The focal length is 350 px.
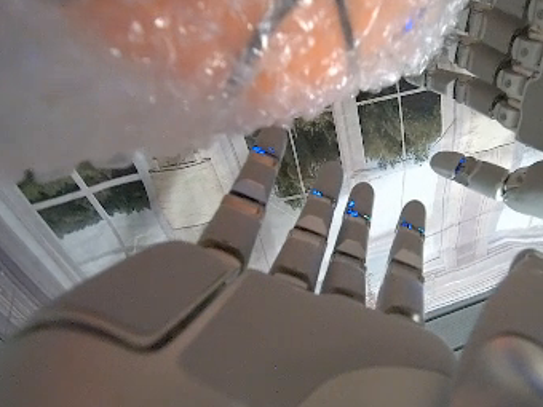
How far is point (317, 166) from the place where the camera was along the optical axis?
0.625 metres

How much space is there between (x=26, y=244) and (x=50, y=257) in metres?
0.039

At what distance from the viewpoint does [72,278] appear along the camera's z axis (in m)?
0.765

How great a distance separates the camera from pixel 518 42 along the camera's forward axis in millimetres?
185

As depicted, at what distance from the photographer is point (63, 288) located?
771mm

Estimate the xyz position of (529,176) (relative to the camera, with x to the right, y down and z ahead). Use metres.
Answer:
(0.162, -0.016, 0.193)

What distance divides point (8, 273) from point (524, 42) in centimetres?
82.6

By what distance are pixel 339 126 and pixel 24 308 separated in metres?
0.651

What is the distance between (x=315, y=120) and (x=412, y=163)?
0.196 m

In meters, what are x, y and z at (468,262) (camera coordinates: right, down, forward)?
(0.512, 0.143, 0.829)

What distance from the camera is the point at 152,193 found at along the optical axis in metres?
0.683

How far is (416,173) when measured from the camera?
63.8cm

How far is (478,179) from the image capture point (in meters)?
0.225

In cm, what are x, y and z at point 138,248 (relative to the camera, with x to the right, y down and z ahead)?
(-23.2, 7.8, 73.6)

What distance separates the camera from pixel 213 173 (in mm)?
652

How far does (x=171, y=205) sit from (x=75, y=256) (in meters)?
0.201

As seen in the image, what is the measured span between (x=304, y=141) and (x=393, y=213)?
241mm

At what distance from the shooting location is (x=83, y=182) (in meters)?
0.676
